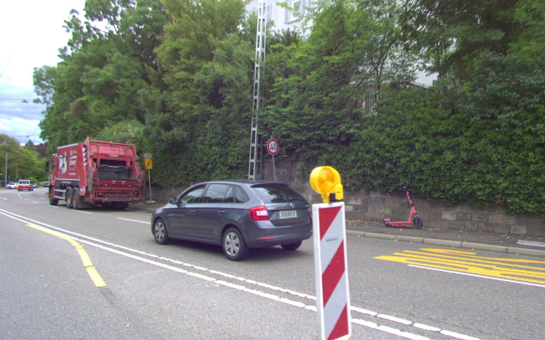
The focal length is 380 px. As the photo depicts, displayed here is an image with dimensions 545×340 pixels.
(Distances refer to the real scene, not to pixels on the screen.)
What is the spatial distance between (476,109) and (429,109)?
1296 mm

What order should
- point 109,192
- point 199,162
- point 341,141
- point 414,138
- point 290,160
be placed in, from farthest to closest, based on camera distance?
point 199,162 > point 109,192 > point 290,160 > point 341,141 > point 414,138

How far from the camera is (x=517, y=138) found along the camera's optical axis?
8.84 metres

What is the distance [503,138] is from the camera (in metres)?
8.81

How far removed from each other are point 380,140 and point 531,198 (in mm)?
4169

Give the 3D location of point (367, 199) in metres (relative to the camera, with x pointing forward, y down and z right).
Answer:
(12.09, 0.94, 3.08)

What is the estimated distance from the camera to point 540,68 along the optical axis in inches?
321

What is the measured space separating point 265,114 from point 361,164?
16.5 feet

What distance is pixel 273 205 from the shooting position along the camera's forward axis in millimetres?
6216

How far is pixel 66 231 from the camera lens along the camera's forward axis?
1078 cm

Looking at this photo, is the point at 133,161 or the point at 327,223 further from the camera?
the point at 133,161

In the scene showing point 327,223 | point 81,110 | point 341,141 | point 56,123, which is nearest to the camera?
point 327,223

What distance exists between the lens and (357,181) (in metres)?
12.2

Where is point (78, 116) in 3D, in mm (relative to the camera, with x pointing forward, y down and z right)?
(31584, -4244, -15785)

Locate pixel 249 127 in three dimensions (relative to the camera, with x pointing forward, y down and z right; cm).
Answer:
(1611, -175, -97)

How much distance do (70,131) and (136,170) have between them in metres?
19.8

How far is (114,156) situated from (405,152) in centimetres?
1428

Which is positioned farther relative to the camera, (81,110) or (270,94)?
(81,110)

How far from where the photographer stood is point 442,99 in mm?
9921

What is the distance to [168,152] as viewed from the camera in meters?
20.9

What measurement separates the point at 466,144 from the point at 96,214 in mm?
15060

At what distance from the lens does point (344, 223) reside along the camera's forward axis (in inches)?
255

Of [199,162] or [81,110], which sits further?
[81,110]
